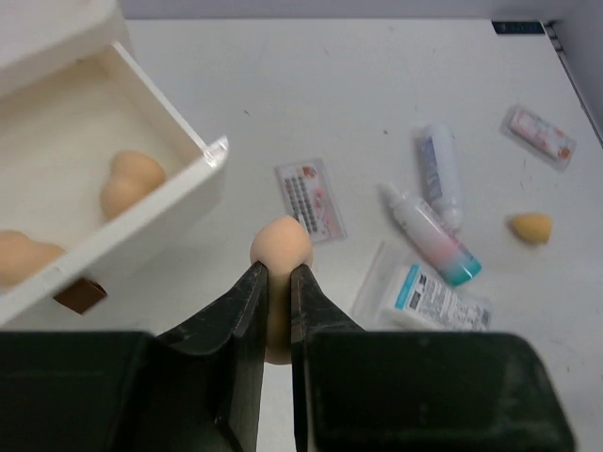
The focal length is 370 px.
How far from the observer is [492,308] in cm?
49.5

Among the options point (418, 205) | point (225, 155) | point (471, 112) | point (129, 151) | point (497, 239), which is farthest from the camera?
point (471, 112)

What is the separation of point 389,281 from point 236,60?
15.11 inches

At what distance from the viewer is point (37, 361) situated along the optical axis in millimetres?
32

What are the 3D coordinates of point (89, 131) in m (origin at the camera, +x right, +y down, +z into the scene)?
(-0.168, -0.081, 0.300)

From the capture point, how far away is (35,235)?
271mm

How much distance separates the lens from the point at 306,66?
1.849 feet

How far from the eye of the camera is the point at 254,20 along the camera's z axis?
573 millimetres

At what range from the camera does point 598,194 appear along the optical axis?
58.7 centimetres

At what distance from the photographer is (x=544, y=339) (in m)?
0.49

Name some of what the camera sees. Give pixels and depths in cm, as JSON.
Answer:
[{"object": "open drawer", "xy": [141, 226], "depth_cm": 22.7}, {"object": "tan sponge", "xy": [281, 243], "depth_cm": 14.1}, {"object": "table", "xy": [311, 85], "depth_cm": 55.4}]

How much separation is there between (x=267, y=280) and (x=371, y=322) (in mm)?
351

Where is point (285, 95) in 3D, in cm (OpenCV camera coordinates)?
(-1.2, -19.6, 54.0)

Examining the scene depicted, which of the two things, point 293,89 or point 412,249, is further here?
point 293,89

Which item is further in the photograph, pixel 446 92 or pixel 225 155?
pixel 446 92

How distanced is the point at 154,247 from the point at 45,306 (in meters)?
0.08

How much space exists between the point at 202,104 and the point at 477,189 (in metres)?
0.42

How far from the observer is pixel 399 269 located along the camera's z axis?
46.3cm
